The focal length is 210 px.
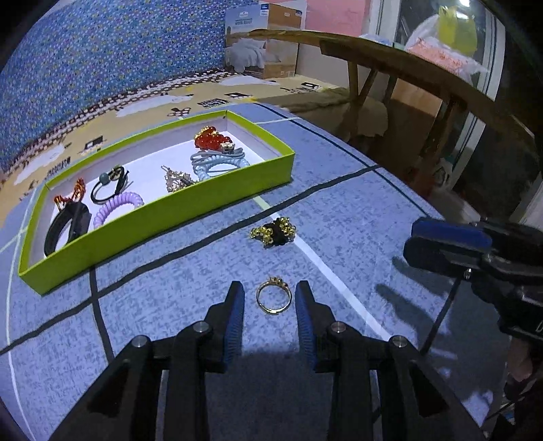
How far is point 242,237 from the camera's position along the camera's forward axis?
152 mm

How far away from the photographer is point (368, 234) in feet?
0.536

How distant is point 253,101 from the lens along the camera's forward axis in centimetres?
60.5

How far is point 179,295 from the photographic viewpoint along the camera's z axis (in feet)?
0.389

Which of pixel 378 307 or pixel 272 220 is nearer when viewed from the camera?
pixel 378 307

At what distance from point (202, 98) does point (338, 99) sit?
53.9 centimetres

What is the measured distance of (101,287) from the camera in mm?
112

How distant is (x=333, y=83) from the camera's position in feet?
3.253

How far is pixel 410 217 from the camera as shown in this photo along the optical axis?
0.184 metres

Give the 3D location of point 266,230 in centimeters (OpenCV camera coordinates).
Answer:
(-0.1, -0.2, 14.7)

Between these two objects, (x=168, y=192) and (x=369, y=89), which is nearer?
(x=168, y=192)

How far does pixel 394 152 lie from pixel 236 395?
4.233 feet

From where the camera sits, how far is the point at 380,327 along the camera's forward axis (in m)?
0.113

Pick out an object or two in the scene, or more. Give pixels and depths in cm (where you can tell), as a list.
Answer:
- blue cloth (339, 210): 17.9 cm
- gold ring (274, 299)

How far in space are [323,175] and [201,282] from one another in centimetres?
16.3

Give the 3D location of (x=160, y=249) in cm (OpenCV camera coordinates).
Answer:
(-7.9, 1.2, 13.8)

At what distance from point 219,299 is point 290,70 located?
1429 mm

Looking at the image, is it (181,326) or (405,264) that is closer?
(181,326)
